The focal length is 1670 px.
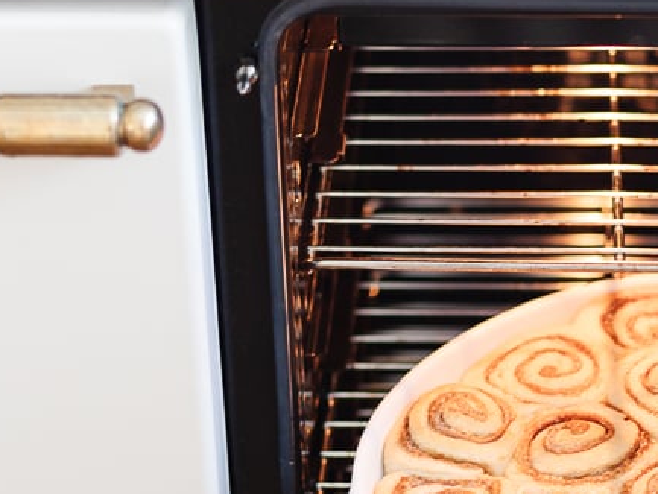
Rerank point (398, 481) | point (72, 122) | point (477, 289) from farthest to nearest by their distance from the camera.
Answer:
point (477, 289) > point (398, 481) > point (72, 122)

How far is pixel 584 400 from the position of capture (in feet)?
3.36

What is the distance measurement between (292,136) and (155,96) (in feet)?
0.53

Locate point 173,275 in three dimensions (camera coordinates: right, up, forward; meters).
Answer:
(-0.08, -0.01, 0.87)

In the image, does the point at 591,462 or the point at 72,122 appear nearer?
the point at 72,122

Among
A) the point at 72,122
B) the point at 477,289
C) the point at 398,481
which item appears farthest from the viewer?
the point at 477,289

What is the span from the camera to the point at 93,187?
2.78 feet

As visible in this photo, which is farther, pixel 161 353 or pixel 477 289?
pixel 477 289

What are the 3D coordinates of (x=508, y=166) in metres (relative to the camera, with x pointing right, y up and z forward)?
(0.11, 0.05, 1.01)

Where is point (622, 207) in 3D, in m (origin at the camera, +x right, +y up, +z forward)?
(0.19, 0.03, 1.10)

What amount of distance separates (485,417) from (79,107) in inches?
13.4

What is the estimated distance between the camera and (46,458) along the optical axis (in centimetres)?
93

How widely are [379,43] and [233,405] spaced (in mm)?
218

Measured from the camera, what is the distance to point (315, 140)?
1051 millimetres

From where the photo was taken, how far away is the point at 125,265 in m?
0.87

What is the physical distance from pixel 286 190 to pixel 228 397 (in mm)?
124

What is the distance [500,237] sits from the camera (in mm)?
1220

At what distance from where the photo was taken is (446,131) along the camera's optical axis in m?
1.18

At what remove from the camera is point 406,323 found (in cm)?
123

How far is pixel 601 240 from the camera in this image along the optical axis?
43.5 inches

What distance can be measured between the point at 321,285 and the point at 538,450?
0.71 feet

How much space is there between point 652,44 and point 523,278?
14.3 inches
